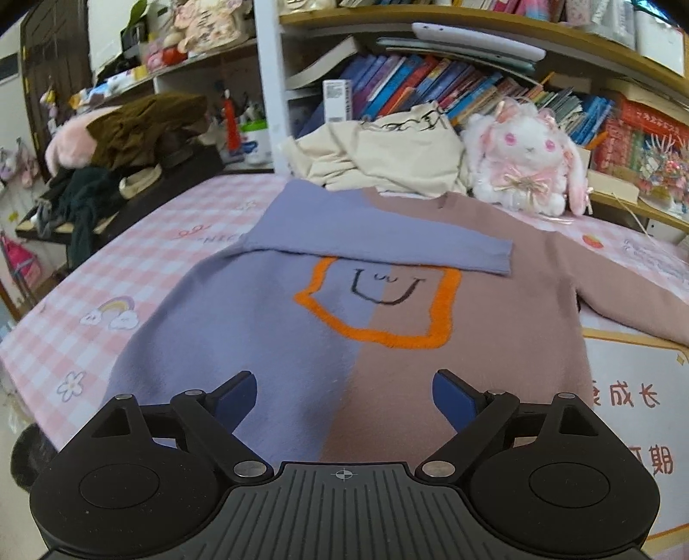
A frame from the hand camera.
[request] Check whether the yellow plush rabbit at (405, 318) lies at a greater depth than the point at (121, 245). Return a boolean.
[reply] Not in the image.
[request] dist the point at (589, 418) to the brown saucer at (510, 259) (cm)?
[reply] Not in frame.
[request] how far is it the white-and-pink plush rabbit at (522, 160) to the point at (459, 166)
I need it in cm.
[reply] 10.7 centimetres.
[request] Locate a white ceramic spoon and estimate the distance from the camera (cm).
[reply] Not visible.
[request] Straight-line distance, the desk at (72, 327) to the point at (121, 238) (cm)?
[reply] 22.7 centimetres.
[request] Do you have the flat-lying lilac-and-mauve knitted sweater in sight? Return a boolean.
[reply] True
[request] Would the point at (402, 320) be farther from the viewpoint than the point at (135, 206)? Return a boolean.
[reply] False
